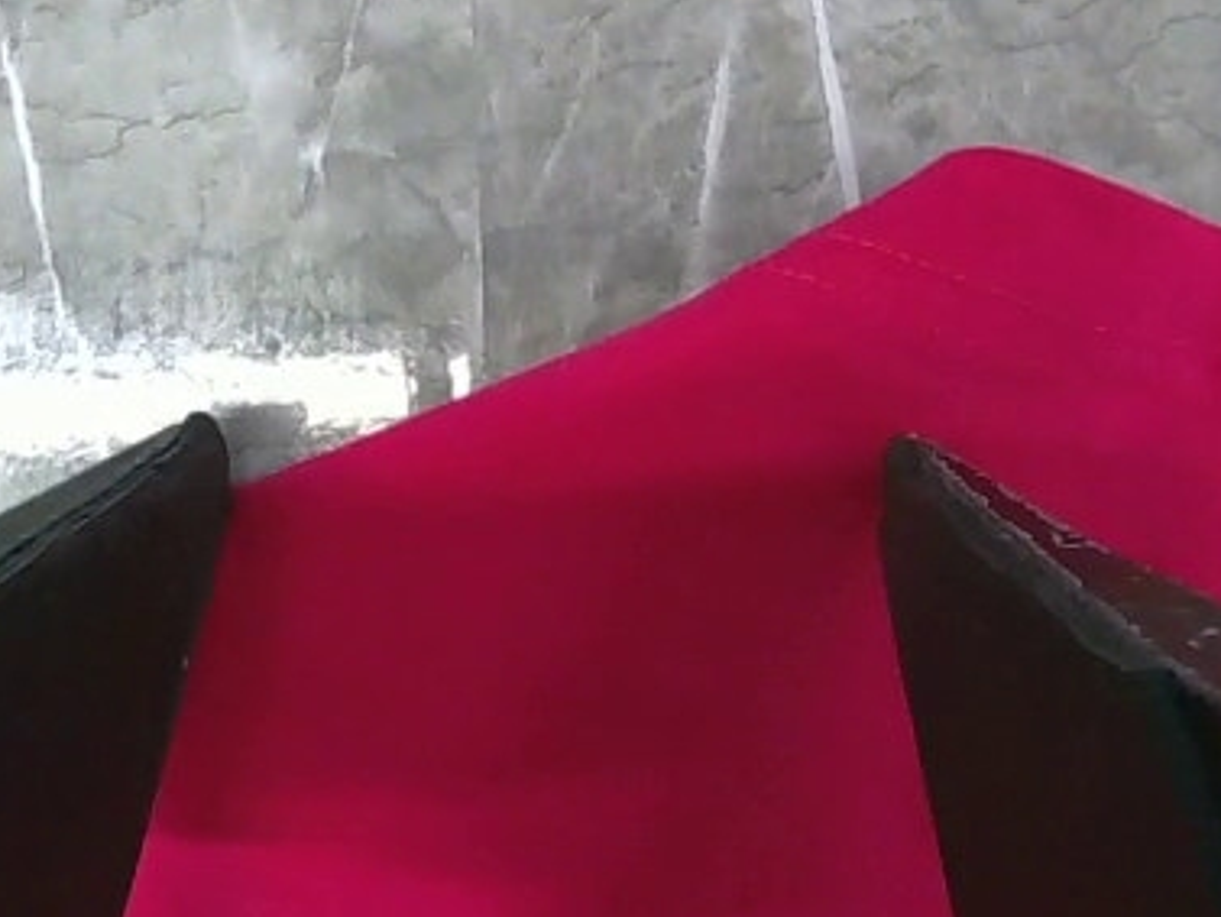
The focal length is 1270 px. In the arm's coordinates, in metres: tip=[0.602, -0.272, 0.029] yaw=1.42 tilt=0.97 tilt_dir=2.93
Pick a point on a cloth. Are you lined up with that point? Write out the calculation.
Cloth: pixel (542, 785)
Going straight down, the gripper lands at: (547, 460)
Gap right in the picture: about 0.000 m
Gap up in the picture: about -0.038 m
Picture right, in the arm's axes = (cos(yaw), sin(yaw)) = (cos(1.42), sin(1.42)) = (0.150, 0.989)
Picture up, in the arm's axes = (-sin(yaw), cos(yaw)) = (-0.989, 0.150)
Move = gap right * picture right + gap up * picture up = 0.000 * (0.150, 0.989) + (-0.038) * (-0.989, 0.150) = (0.038, -0.006) m
New position = tip + move = (0.602, -0.272) + (0.038, -0.006) = (0.640, -0.278) m
Distance to move = sqrt(0.038^2 + (-0.006)^2) = 0.038 m
Lined up (within 0.02 m)? 0.038 >= 0.02, so no
